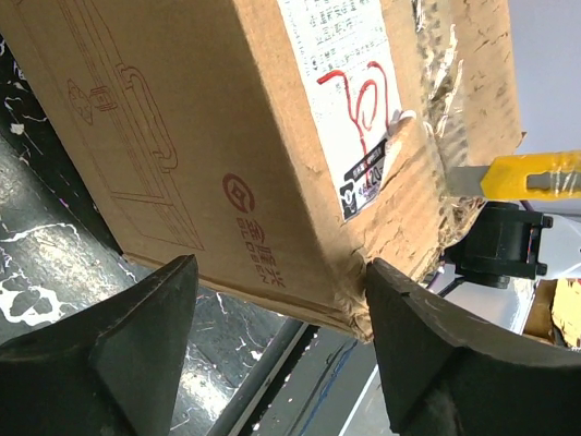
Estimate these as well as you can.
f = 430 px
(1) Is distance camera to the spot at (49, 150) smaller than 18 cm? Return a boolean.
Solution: false
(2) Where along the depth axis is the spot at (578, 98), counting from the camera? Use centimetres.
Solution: Relative to the camera, the spot at (578, 98) sits at a depth of 61 cm.
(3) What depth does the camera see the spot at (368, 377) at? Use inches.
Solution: The camera sees the spot at (368, 377) at a depth of 20 in.
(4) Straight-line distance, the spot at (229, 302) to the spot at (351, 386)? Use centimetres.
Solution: Measured in 3D, the distance from the spot at (229, 302) to the spot at (351, 386) is 21 cm.
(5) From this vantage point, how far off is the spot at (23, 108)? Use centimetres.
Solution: The spot at (23, 108) is at a depth of 23 cm.
